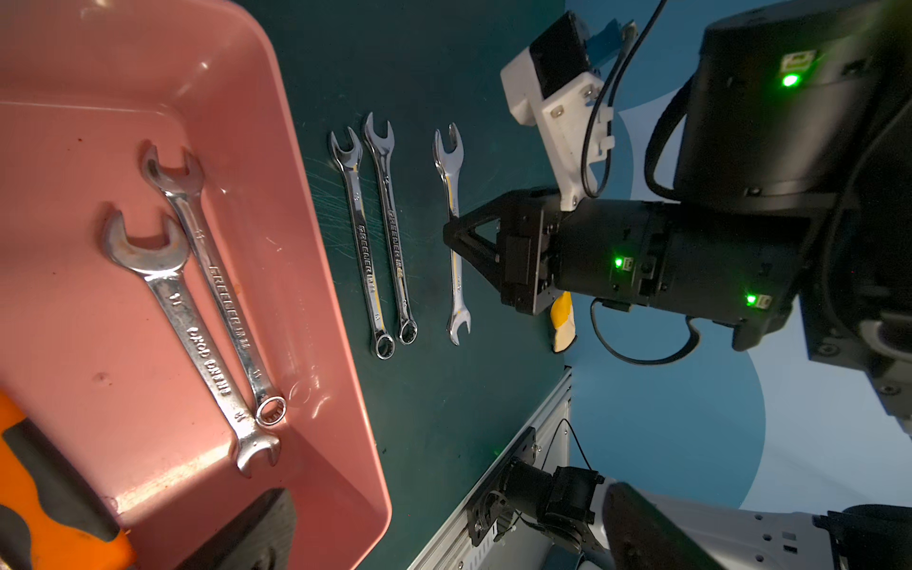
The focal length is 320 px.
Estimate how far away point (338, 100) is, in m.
0.220
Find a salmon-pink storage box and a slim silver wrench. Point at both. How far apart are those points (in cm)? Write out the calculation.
Salmon-pink storage box: at (121, 76), depth ≈ 12.2 cm
Slim silver wrench: at (346, 157), depth ≈ 22.6 cm
Offset across the image ≈ 5.3 cm
Depth offset = 22.6 - 12.2 = 10.4 cm
Straight-line distance = √(offset across the image² + depth offset²) = √(5.3² + 10.4²) = 11.7 cm
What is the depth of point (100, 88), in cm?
12.7
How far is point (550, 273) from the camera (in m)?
0.205
